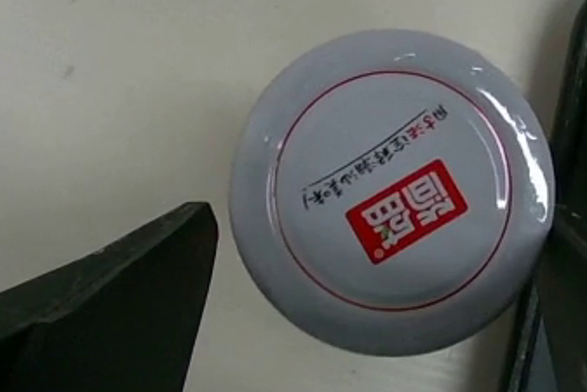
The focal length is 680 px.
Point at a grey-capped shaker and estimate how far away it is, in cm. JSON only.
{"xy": [389, 180], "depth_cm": 12.5}
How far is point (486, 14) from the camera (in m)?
0.229
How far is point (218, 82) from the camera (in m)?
0.219
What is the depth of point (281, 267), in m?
0.123
